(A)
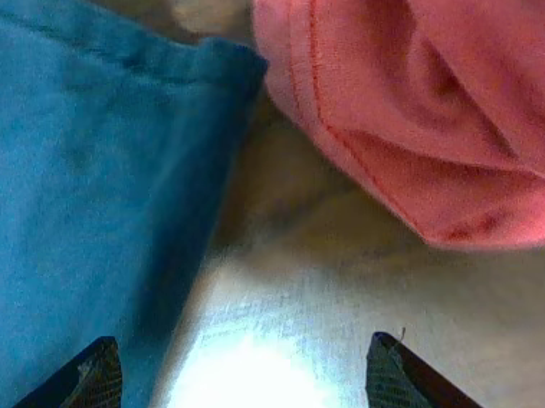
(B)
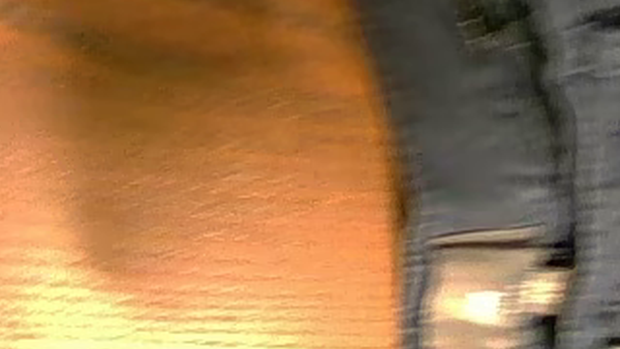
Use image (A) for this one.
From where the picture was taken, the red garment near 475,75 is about 96 millimetres away.
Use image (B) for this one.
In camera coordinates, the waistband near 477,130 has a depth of 172 millimetres.
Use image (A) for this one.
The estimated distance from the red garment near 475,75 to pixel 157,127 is 81 millimetres.
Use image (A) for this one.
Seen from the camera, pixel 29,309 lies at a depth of 143 millimetres.
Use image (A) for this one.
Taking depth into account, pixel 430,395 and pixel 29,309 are 125 millimetres apart.
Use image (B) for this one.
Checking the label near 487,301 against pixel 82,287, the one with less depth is pixel 82,287.
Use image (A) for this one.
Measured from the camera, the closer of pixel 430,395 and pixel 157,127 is pixel 430,395.
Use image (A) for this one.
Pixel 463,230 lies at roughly 110 millimetres from the camera.
